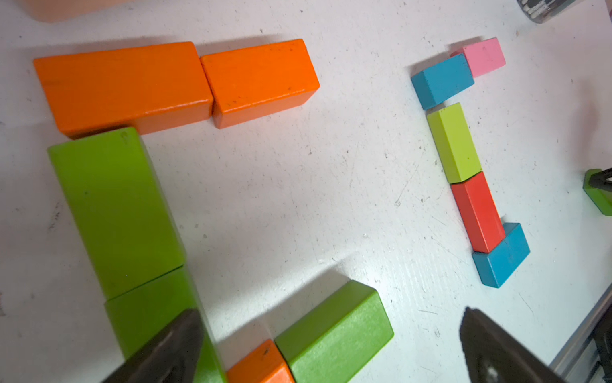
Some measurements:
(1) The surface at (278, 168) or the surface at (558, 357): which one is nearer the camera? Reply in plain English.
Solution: Pretty sure it's the surface at (278, 168).
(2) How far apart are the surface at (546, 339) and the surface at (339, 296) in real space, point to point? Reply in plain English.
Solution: Looks like 24.7 centimetres.
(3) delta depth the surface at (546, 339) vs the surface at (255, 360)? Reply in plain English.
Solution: Around 11.0 centimetres deeper.
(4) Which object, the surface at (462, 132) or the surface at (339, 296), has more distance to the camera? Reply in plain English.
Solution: The surface at (462, 132) is further away.
